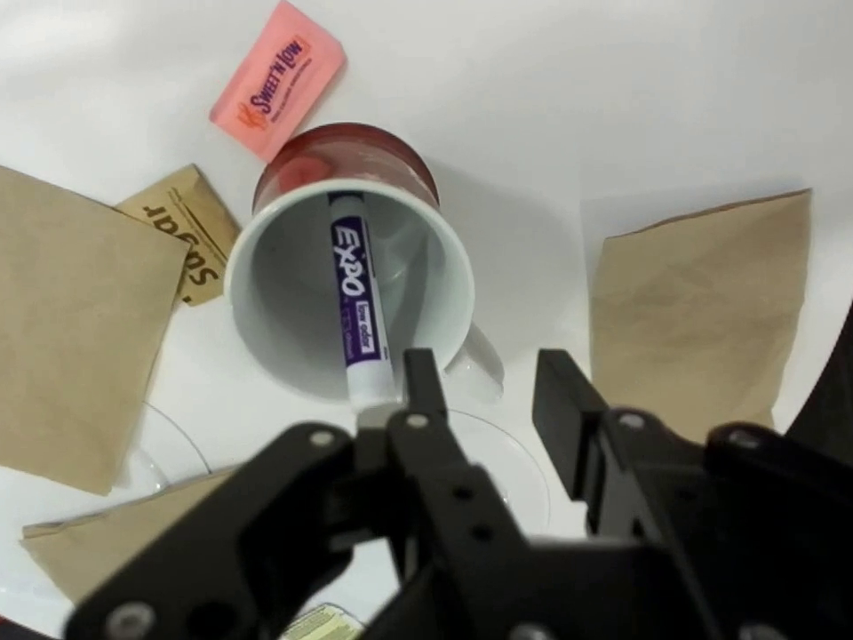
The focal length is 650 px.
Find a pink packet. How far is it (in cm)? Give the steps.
Location: (292, 63)
Edge pixels: (244, 58), (311, 107)
Size in pixels = sqrt((311 - 244)^2 + (107 - 58)^2) = 83 px
True size: about 3.4 cm
Depth = focal length * true size / size in pixels = 650 * 3.4 / 83 = 26.6 cm
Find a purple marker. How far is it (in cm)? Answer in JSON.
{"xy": [371, 385], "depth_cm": 25.3}
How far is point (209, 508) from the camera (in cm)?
10.0
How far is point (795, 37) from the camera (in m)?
0.284
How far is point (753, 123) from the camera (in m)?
0.302
